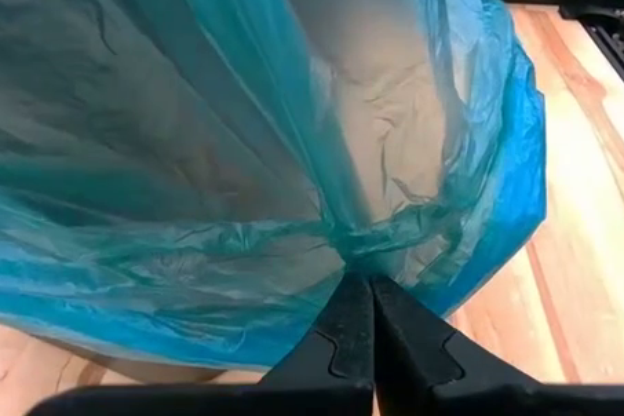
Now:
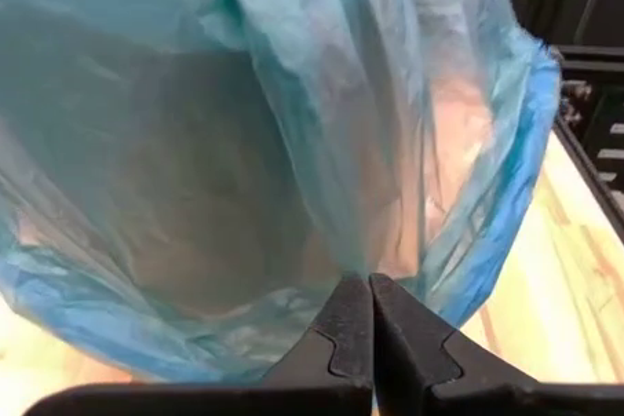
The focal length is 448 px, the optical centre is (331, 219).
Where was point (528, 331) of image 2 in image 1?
[598, 301]
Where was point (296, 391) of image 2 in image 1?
on the gripper
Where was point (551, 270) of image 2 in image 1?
[621, 226]
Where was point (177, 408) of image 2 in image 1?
on the gripper
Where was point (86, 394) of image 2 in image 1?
on the gripper
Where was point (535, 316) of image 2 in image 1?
[605, 282]
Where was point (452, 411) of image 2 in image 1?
on the gripper
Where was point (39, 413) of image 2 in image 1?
on the gripper
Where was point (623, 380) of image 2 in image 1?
out of view
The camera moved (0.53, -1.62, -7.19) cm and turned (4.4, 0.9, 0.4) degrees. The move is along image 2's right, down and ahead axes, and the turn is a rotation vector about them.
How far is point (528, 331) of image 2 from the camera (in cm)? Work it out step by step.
Match in image 1: (598, 301)
Lens distortion: small
With the camera's turn undone = (598, 301) rotated by (-4.4, -0.9, -0.4) degrees = (594, 334)
Shift in x = 594 − 528 = 66 px
Pixels from centre = 594 − 331 = 263 px
Depth = (focal length × move right − pixels from centre × move ahead) ÷ shift = (448 × 0.53 − 263 × (-7.19)) ÷ 66 = (237.44 − (-1890.97)) ÷ 66 = 2128.41 ÷ 66 = 32.2 cm
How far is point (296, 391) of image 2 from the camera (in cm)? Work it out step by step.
Match in image 1: it moves with the camera, so can't triangulate
Depth by eye ≈ 3.5 cm
